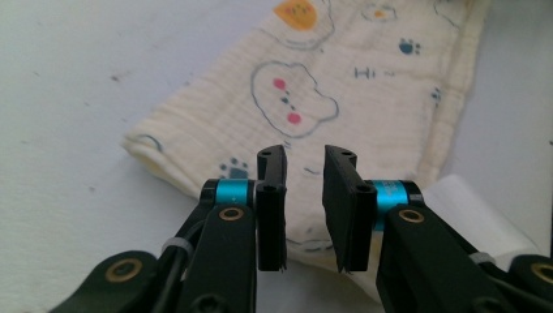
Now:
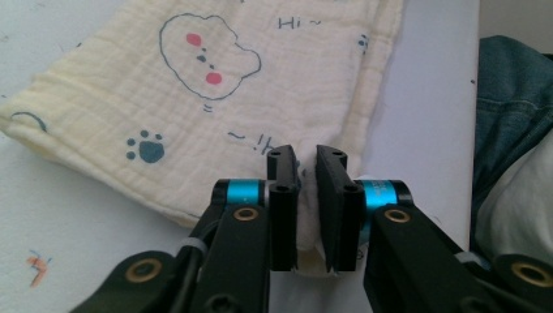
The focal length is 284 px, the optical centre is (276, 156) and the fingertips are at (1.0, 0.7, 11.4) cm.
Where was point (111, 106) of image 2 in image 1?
[210, 135]
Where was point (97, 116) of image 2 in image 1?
[199, 142]
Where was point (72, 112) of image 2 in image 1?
[180, 137]
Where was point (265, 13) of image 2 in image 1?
[342, 63]
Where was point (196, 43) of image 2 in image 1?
[281, 87]
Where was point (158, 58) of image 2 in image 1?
[249, 98]
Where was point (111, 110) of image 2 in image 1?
[210, 138]
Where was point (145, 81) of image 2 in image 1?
[237, 117]
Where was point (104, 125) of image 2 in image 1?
[204, 151]
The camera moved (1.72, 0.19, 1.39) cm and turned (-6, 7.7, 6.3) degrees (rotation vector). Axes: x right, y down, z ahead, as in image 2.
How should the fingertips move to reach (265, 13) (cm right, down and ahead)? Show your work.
Match in image 1: (342, 63)
Lens distortion: small
Corrected for the turn = (342, 63) rotated by (6, -7.7, -6.3) degrees = (292, 26)
Parallax in x = 292 - 265 = 27 px
Pixels from centre = 292 - 276 = 16 px
Depth = (focal length · move right - pixels from centre · move ahead) / parallax = (284 · 1.72 - 16 · 1.39) / 27 = (488.48 - 22.24) / 27 = 466.24 / 27 = 17.3 cm
Right of the camera = (x - centre x) · depth / focal length = (265 - 276) · 17.3 / 284 = -0.7 cm
Down from the camera = (y - centre y) · depth / focal length = (13 - 156) · 17.3 / 284 = -8.7 cm
From the fingertips = (right, down, depth) - fingertips = (-0.7, -8.7, 17.3) - (1.0, 0.7, 11.4) = (-1.7, -9.4, 5.9) cm
Would the fingertips close on that exact spot? no
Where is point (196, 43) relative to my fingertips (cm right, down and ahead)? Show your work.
Match in image 1: (281, 87)
Lens distortion: small
Corrected for the turn = (281, 87) rotated by (6, -7.7, -6.3) degrees = (233, 56)
Parallax in x = 233 - 196 = 37 px
Pixels from centre = 233 - 276 = -43 px
Depth = (focal length · move right - pixels from centre · move ahead) / parallax = (284 · 1.72 - (-43) · 1.39) / 37 = (488.48 - (-59.77)) / 37 = 548.25 / 37 = 14.8 cm
Right of the camera = (x - centre x) · depth / focal length = (196 - 276) · 14.8 / 284 = -4.2 cm
Down from the camera = (y - centre y) · depth / focal length = (43 - 156) · 14.8 / 284 = -5.9 cm
From the fingertips = (right, down, depth) - fingertips = (-4.2, -5.9, 14.8) - (1.0, 0.7, 11.4) = (-5.2, -6.6, 3.4) cm
Would the fingertips close on that exact spot? no
